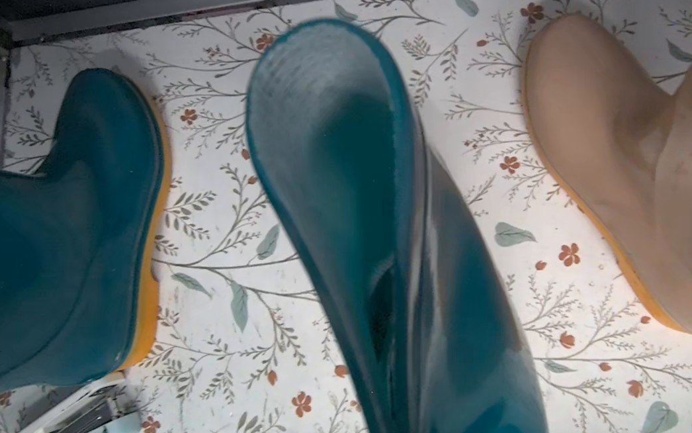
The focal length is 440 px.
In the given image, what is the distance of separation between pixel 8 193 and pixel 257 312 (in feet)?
0.572

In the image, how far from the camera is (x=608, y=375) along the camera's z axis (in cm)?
29.9

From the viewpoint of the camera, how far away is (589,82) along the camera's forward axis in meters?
0.290

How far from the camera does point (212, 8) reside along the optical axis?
444 mm

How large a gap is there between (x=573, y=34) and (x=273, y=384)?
1.102 feet

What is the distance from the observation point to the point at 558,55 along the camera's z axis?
30.7 cm

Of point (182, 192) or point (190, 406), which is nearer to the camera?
point (190, 406)

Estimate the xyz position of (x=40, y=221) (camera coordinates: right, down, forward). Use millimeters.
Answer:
(-191, 4, 311)

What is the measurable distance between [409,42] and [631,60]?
176mm

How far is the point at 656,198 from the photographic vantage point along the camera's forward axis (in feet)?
0.794

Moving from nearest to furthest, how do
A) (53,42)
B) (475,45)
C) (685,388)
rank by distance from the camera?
(685,388) → (475,45) → (53,42)

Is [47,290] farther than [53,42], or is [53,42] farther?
[53,42]

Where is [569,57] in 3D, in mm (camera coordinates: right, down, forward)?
(160, -106, 302)

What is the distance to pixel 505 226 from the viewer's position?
0.336m

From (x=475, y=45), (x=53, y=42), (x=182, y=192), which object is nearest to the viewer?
(x=475, y=45)

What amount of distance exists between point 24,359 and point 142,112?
196mm

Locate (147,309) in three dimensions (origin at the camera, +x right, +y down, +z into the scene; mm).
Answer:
(-157, 71, 381)

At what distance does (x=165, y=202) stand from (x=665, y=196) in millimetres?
381

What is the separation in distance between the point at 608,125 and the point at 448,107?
12.7 centimetres

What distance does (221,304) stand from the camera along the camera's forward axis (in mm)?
383

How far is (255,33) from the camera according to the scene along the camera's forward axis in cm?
42.2

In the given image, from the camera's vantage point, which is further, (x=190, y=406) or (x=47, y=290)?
(x=190, y=406)

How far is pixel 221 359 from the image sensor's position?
37.4 cm
